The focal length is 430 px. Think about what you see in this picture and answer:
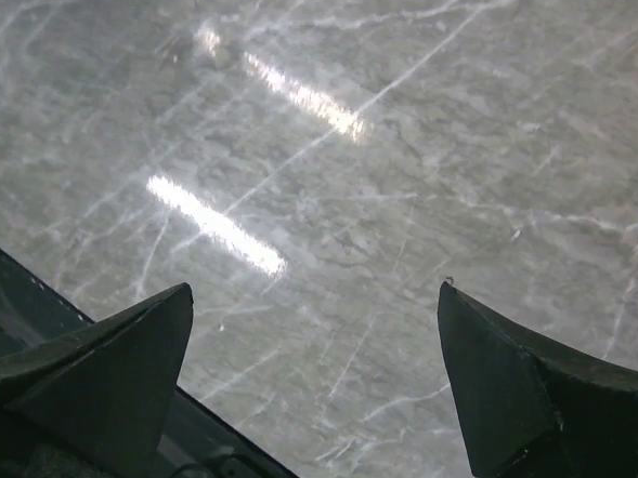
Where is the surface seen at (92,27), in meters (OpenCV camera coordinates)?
(-0.213, -0.199, 0.402)

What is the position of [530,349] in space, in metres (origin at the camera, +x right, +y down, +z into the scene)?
(0.044, 0.023, 0.088)

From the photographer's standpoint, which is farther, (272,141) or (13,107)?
(13,107)

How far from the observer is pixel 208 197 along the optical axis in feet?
1.26

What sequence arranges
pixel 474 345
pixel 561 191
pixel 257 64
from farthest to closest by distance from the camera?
pixel 257 64
pixel 561 191
pixel 474 345

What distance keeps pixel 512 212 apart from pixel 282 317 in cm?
21.0

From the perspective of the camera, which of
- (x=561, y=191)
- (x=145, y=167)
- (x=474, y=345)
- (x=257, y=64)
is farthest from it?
(x=145, y=167)

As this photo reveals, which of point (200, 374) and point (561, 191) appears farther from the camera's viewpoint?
point (200, 374)

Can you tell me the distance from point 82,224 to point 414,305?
0.32 m

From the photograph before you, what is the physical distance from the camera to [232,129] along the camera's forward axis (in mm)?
376

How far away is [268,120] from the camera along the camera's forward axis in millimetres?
369

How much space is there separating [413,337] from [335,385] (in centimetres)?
8.0

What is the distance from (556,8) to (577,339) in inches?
9.99

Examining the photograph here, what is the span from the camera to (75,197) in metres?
0.41

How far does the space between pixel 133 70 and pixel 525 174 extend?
1.163 feet

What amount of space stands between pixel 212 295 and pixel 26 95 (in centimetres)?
27.4

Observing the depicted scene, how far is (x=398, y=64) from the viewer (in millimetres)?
343

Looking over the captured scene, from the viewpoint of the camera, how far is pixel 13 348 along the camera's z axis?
0.43 metres

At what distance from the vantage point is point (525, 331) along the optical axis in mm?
100

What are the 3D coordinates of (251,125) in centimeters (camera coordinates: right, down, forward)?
(-5.8, -9.8, 37.2)

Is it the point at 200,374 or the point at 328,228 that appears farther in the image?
the point at 200,374

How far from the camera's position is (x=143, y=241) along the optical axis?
0.40 meters

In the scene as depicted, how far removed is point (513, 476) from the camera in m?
0.09
